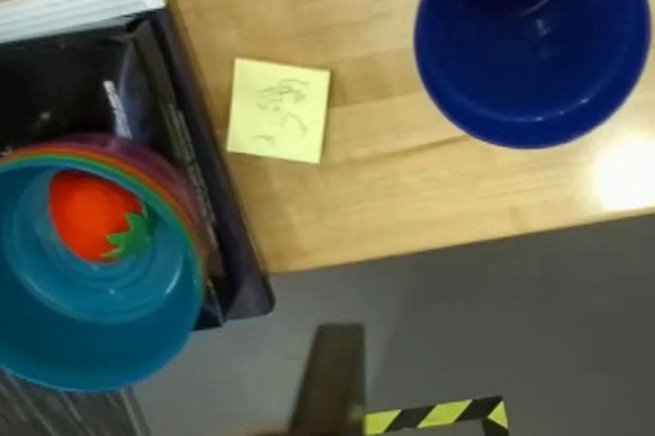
Which is nearer to bumping into the bottom border of the picture: the dark blue cup or the sticky note?
Answer:
the sticky note
Suppose a sheet of paper hides the photo's right half. Would most of the dark blue cup be hidden?
Answer:
yes
If the arm slides the dark blue cup to the left in the image, does that move it away from or toward the sticky note?
Answer:
toward
Suppose a fan blew on the stacked bowls at column 68, row 341 from the side that faces away from the centre of the picture. Which way would it get pushed, right or left?
Answer:
right
After a horizontal flip of this frame, like a selfie preview, where would the stacked bowls at column 68, row 341 appear: left or right?
Answer:
right
